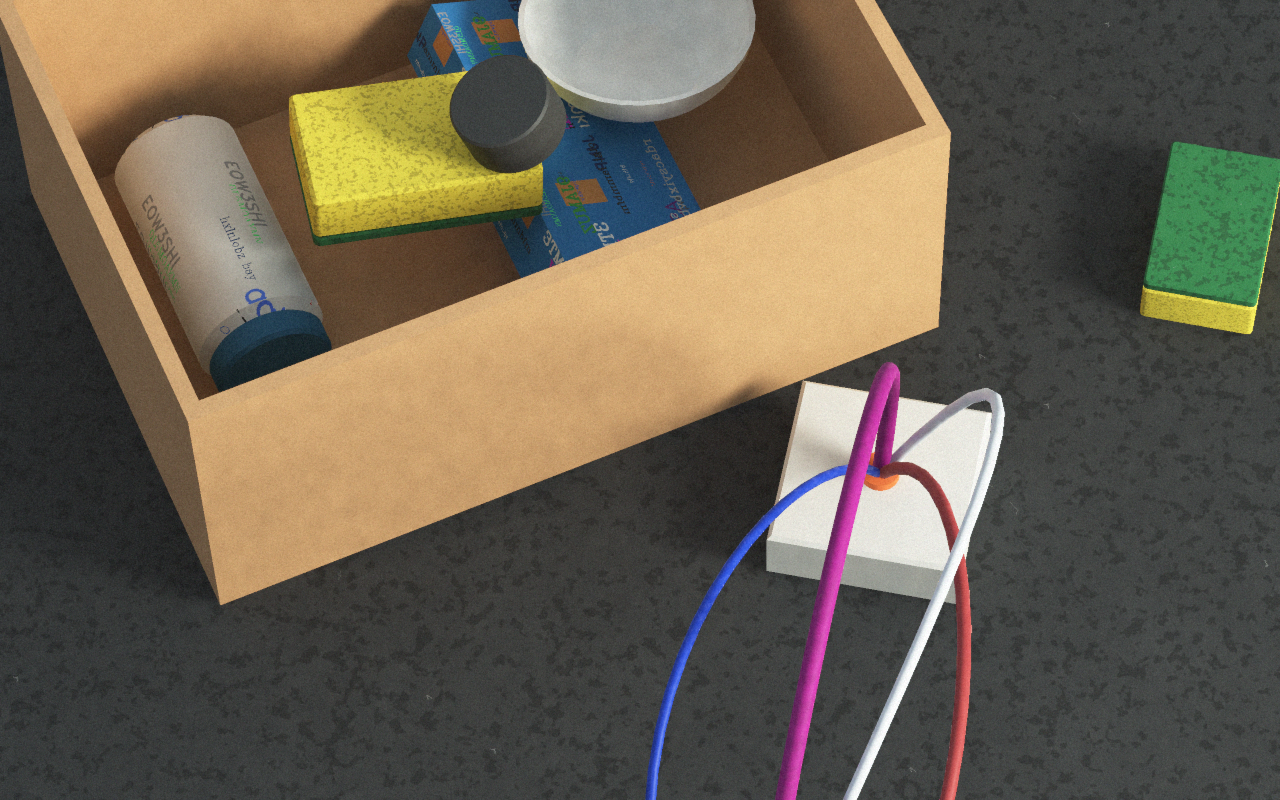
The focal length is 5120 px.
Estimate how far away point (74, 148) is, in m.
2.378
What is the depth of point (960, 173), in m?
2.567
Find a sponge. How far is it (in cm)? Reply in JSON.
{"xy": [396, 164], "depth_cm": 244.0}
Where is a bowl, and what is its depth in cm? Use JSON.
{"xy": [637, 52], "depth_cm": 254.8}
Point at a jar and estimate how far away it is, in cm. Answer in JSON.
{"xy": [219, 250], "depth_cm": 247.0}
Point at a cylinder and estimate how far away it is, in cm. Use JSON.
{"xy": [508, 114], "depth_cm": 241.5}
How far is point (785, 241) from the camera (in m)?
2.392
